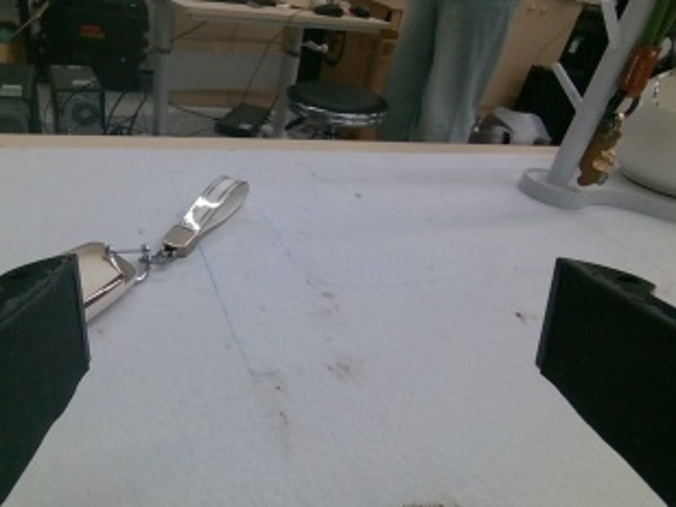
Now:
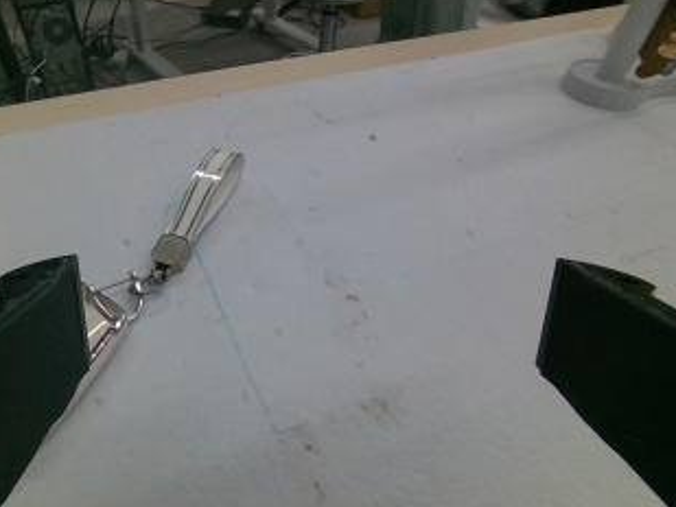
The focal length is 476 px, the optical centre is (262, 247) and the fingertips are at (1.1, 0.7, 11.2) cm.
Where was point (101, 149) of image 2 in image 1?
[127, 169]
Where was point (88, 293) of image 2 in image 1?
[106, 252]
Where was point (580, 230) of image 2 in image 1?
[525, 280]
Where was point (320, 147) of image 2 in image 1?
[312, 194]
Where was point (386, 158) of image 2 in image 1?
[368, 210]
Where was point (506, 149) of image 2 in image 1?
[468, 219]
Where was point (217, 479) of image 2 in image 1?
[196, 398]
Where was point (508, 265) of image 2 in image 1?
[462, 293]
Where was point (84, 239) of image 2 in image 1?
[104, 224]
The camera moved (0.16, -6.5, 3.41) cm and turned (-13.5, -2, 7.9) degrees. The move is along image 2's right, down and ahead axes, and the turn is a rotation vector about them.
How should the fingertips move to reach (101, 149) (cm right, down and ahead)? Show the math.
In image 1: (127, 169)
Lens distortion: small
With the camera's turn undone = (127, 169) rotated by (13.5, 2, -7.9) degrees = (119, 69)
Shift in y = 69 - 149 = -80 px
Pixels from centre = 69 - 247 = -178 px
Depth = (focal length * move down - pixels from centre * move ahead) / shift = (476 * (-6.5) - (-178) * 3.41) / (-80) = (-3094 - (-606.98)) / (-80) = -2487.02 / (-80) = 31.1 cm
Right of the camera = (x - centre x) * depth / focal length = (101 - 262) * 31.1 / 476 = -10.5 cm
Down from the camera = (y - centre y) * depth / focal length = (149 - 247) * 31.1 / 476 = -6.4 cm
Offset = (right, down, depth) - fingertips = (-10.5, -6.4, 31.1) - (1.1, 0.7, 11.2) = (-11.6, -7.1, 19.9) cm
Is that point where the fingertips would close? no
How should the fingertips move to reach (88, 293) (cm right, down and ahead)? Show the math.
In image 1: (106, 252)
Lens distortion: small
With the camera's turn undone = (106, 252) rotated by (13.5, 2, -7.9) degrees = (116, 160)
Shift in y = 160 - 293 = -133 px
Pixels from centre = 160 - 247 = -87 px
Depth = (focal length * move down - pixels from centre * move ahead) / shift = (476 * (-6.5) - (-87) * 3.41) / (-133) = (-3094 - (-296.67)) / (-133) = -2797.33 / (-133) = 21.0 cm
Right of the camera = (x - centre x) * depth / focal length = (88 - 262) * 21.0 / 476 = -7.7 cm
Down from the camera = (y - centre y) * depth / focal length = (293 - 247) * 21.0 / 476 = 2.0 cm
Offset = (right, down, depth) - fingertips = (-7.7, 2.0, 21.0) - (1.1, 0.7, 11.2) = (-8.8, 1.3, 9.8) cm
Is that point where the fingertips would close? no
